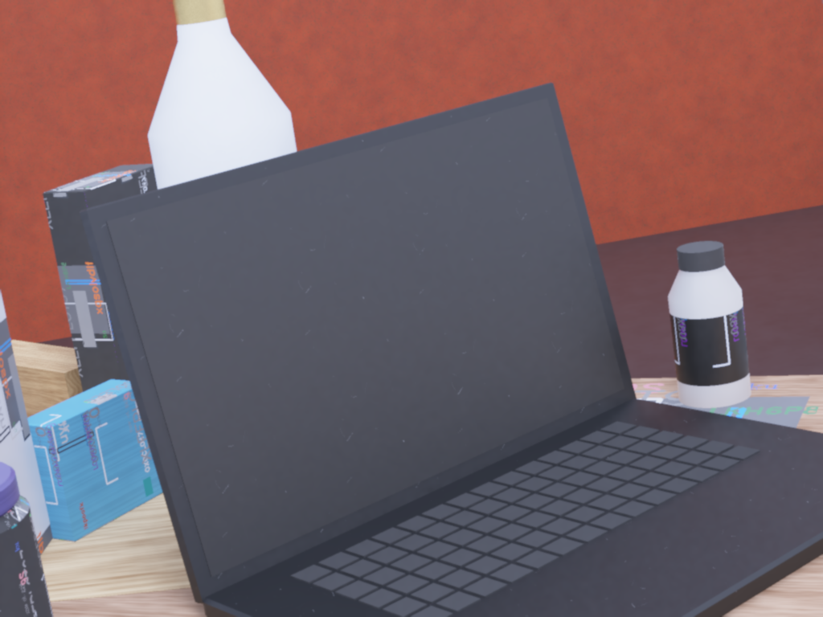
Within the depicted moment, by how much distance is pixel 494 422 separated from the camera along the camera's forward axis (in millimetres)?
1010

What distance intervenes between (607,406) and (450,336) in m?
0.137

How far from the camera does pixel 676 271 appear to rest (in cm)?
430.7

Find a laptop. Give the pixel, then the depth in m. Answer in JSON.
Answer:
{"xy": [428, 391], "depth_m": 0.980}

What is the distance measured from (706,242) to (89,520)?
435 millimetres

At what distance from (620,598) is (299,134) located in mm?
3792

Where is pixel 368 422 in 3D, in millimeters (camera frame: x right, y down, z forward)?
(-25, 65, 950)

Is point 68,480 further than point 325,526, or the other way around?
point 68,480

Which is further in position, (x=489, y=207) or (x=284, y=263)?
(x=489, y=207)

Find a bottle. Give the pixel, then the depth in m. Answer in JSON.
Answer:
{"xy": [708, 329], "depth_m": 1.069}

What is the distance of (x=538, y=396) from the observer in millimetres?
1034

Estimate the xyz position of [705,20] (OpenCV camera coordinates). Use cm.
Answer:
(82.0, -80.4, 461.9)

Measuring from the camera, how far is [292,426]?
91.8 centimetres

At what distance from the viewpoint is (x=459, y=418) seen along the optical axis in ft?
3.257

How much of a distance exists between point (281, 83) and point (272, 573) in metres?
3.678

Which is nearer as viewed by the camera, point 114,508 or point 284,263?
point 284,263

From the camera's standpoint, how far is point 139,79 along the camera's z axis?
4.423m

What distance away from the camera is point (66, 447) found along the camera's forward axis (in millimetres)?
1003

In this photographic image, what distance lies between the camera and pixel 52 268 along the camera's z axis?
450.5 cm
